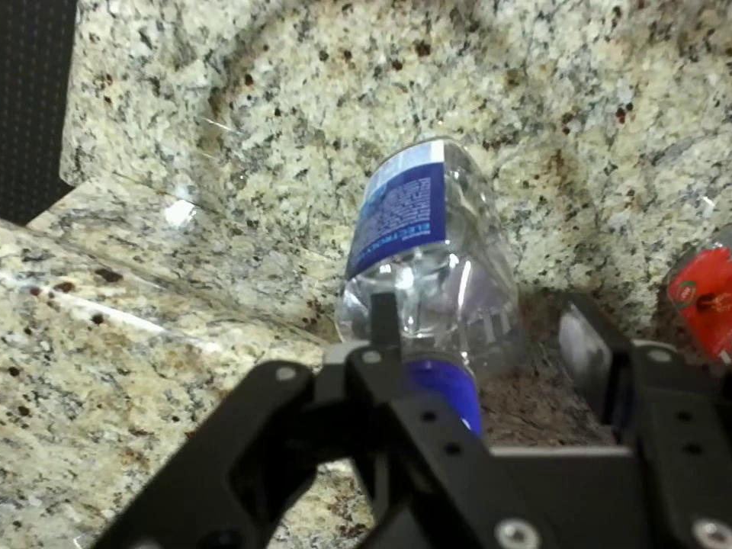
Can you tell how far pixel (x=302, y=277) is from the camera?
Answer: 0.312 m
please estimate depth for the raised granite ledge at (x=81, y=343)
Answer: 0.238 m
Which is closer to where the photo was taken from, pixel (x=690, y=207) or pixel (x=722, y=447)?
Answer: pixel (x=722, y=447)
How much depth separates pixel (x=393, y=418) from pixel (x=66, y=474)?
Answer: 0.190 m
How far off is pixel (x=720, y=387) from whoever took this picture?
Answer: 0.118 m
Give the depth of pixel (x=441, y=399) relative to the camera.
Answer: 0.101 m
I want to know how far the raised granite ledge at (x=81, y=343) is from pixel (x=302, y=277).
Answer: 0.115 m
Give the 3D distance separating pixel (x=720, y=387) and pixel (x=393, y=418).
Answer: 0.075 m
